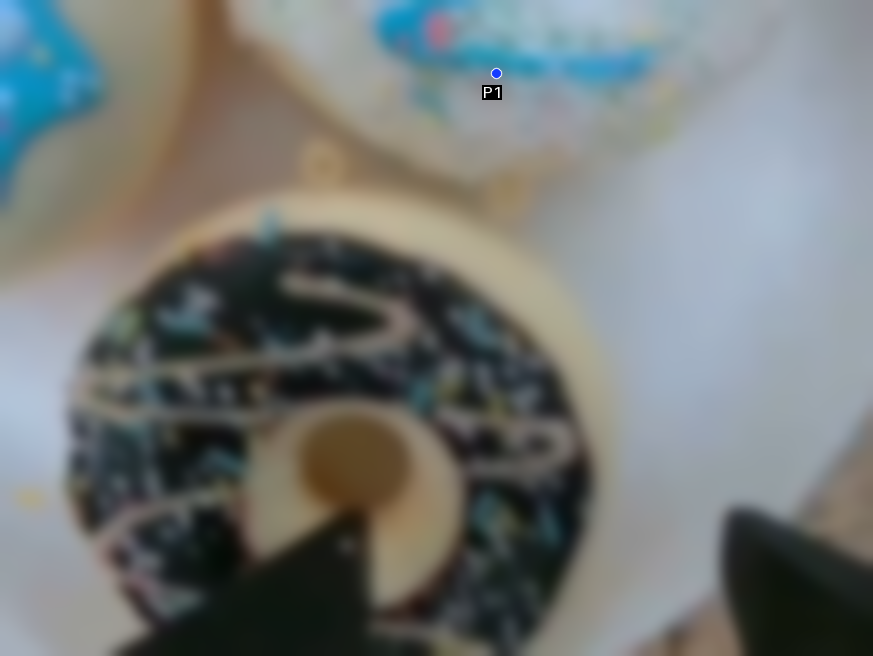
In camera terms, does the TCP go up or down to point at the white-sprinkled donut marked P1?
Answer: Up.
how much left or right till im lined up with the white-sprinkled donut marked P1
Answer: Left: 0.4in.
